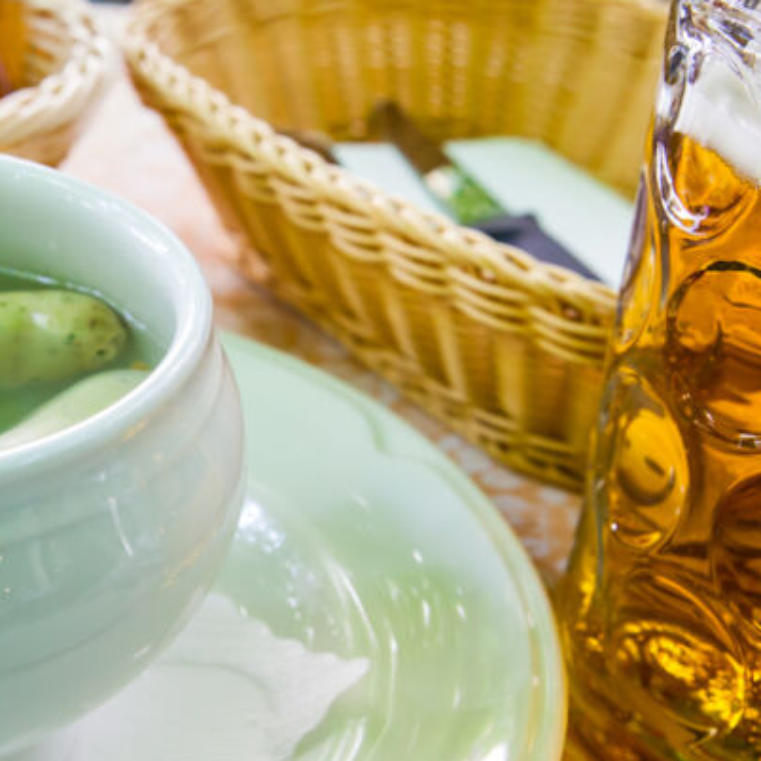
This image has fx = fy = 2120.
**I want to know how far the woven basket rim at (309, 159) is from the camera.
(A) 52.7 cm
(B) 101.0 cm
(C) 193.9 cm
(D) 27.4 cm**
A

**How far is pixel (676, 512) from me, looking through this camera?
(A) 41.1 cm
(B) 73.9 cm**
A

**how far pixel (23, 353) from the woven basket rim at (309, 159)
(A) 2.7 cm
(B) 4.7 cm
(C) 8.1 cm
(D) 14.1 cm**
D

**In this picture, how far from the camera is pixel (23, 353)?
(A) 41.2 cm
(B) 73.2 cm**
A

**Estimate the distance from the camera to pixel (714, 443).
(A) 22.4 cm
(B) 40.0 cm**
B

